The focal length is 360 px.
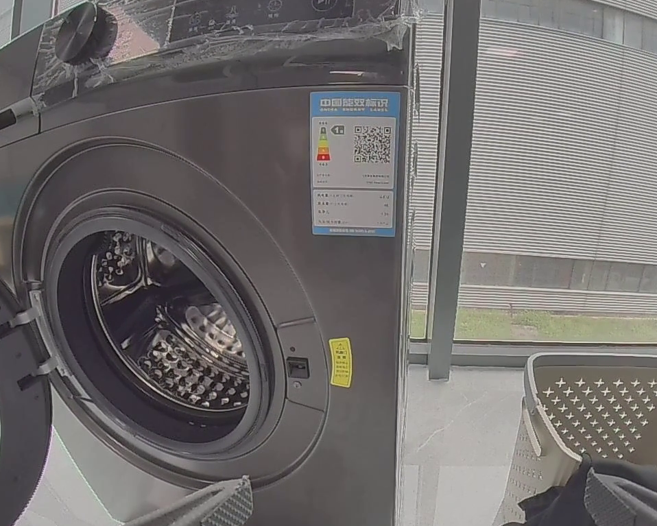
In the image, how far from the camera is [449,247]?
899 mm

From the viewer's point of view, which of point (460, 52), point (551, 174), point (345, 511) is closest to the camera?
point (345, 511)

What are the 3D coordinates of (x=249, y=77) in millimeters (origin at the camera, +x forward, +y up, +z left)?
(265, 142, 65)

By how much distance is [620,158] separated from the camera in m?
0.831

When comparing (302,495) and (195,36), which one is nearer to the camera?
(195,36)

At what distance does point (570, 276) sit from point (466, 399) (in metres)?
0.538

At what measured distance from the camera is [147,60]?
0.274m

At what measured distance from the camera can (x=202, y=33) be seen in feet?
0.839

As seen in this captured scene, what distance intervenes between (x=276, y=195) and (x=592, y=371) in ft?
1.941

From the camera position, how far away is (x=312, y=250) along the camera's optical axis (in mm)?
297

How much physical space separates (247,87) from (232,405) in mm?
417

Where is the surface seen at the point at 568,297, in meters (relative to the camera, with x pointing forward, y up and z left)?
(1.005, -0.104, -0.790)

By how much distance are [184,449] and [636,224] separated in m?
1.312

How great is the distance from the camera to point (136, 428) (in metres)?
0.454

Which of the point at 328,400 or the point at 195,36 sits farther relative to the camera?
the point at 328,400

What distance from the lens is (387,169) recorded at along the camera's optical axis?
0.861 ft

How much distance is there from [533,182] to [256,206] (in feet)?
3.040

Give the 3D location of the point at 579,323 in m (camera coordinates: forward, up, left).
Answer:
(1.022, -0.197, -0.860)

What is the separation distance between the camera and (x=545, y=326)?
105.3 centimetres

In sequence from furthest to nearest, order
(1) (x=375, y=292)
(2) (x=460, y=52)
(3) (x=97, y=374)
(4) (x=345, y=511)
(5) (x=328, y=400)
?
(2) (x=460, y=52), (3) (x=97, y=374), (4) (x=345, y=511), (5) (x=328, y=400), (1) (x=375, y=292)

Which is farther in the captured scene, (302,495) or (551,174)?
(551,174)

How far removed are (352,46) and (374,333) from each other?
0.229 m

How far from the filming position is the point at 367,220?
27.8cm
